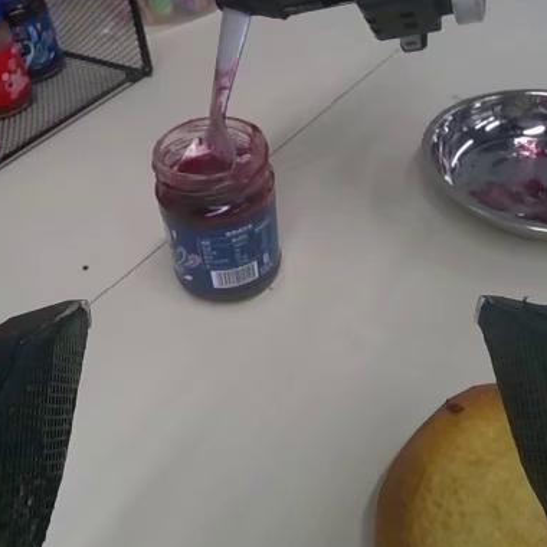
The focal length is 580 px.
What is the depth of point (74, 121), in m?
0.46
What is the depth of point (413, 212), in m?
0.34
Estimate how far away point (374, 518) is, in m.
0.22
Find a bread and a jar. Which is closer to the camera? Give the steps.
Bread: at (467, 541), depth ≈ 18.8 cm
Jar: at (218, 206), depth ≈ 25.8 cm
Depths: 18.8 < 25.8
Answer: bread
